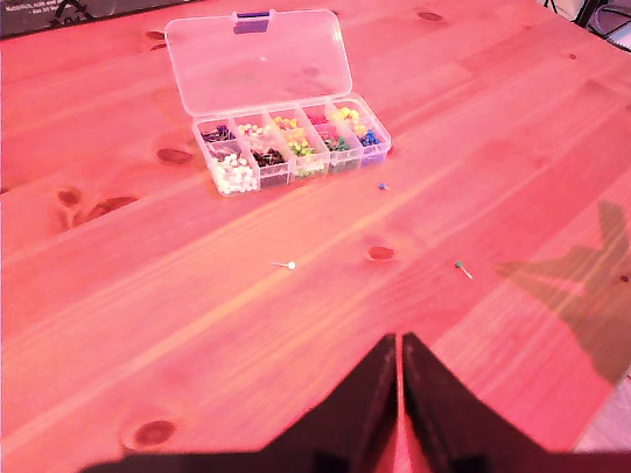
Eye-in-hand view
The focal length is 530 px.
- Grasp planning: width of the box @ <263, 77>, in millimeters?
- 126 mm
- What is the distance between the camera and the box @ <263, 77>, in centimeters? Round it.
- 40 cm
